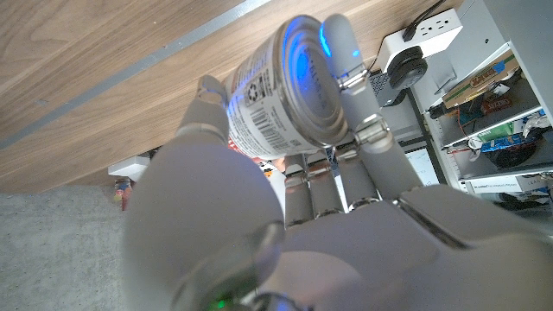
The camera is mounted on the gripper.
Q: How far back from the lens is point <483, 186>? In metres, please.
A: Around 1.55 m.
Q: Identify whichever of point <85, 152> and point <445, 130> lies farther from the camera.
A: Point <445, 130>.
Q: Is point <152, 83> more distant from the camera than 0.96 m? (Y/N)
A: N.
